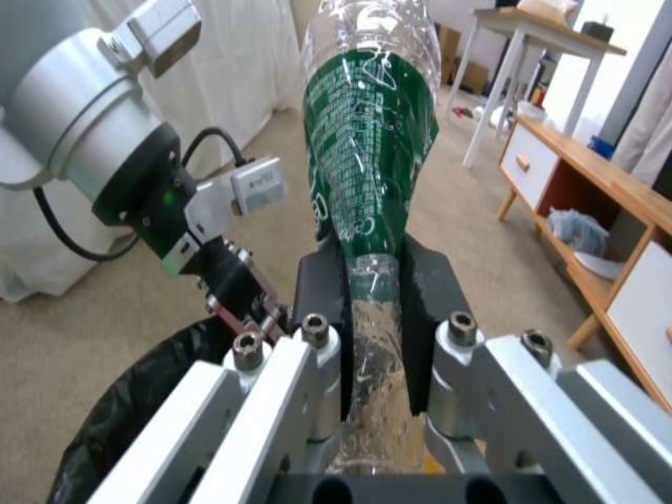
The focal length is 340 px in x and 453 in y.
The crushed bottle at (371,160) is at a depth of 11cm.
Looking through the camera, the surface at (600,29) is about 188cm away.
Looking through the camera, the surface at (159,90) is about 89cm away.
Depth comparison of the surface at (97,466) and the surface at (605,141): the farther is the surface at (605,141).
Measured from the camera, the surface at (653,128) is 165cm away.
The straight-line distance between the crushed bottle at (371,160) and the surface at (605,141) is 336cm.
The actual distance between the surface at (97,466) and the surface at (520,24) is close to 242cm.
